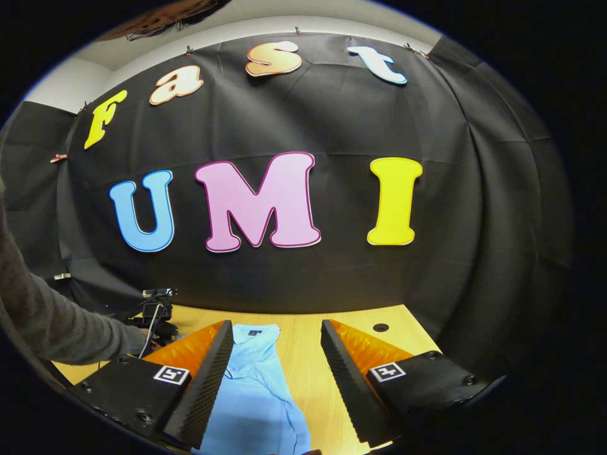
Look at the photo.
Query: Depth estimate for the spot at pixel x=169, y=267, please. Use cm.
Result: approx. 60 cm
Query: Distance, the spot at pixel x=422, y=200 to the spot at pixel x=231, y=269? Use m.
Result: approx. 0.68 m
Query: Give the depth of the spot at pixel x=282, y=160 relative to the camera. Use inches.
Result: approx. 21 in
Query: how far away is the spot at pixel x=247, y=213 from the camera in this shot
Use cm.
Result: approx. 56 cm
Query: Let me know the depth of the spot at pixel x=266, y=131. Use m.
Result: approx. 0.52 m
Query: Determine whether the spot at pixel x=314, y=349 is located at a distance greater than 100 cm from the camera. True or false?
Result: false
